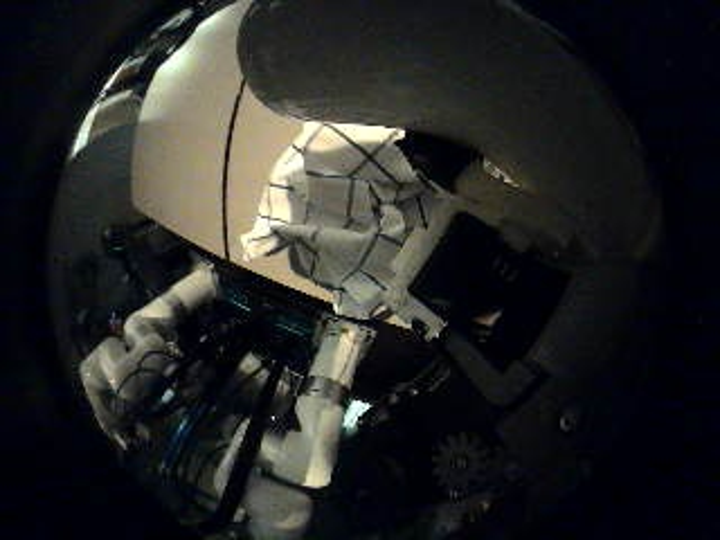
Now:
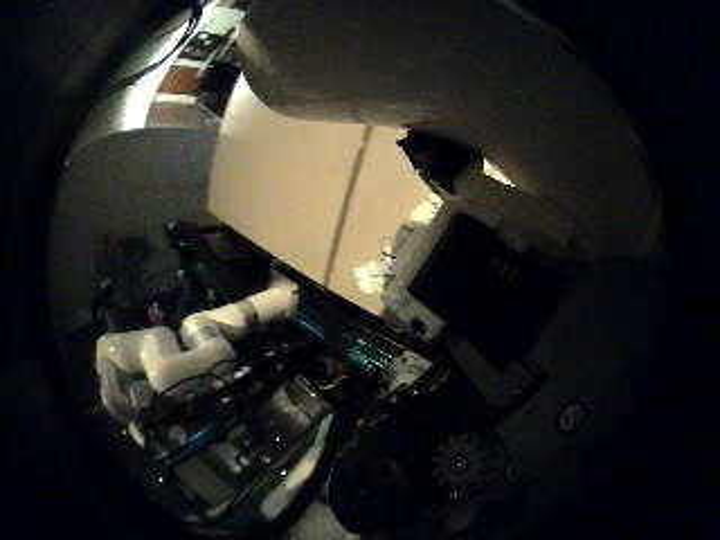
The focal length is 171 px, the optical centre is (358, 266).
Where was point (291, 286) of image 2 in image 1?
[208, 266]
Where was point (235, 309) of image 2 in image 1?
[162, 301]
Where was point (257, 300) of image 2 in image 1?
[181, 287]
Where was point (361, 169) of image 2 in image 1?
[237, 131]
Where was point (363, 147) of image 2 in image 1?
[240, 108]
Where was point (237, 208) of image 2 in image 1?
[153, 197]
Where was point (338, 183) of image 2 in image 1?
[220, 150]
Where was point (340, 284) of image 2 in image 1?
[239, 256]
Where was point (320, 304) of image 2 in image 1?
[238, 280]
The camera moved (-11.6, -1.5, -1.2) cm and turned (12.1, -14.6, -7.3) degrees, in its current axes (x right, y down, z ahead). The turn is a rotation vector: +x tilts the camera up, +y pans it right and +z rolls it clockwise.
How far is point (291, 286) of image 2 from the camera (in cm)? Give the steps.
In image 1: (208, 266)
Lens distortion: too large to triangulate
Depth by eye ≈ 50.0 cm
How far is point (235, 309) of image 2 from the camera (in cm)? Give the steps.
In image 1: (162, 301)
Lens distortion: too large to triangulate
Depth by eye ≈ 37.4 cm
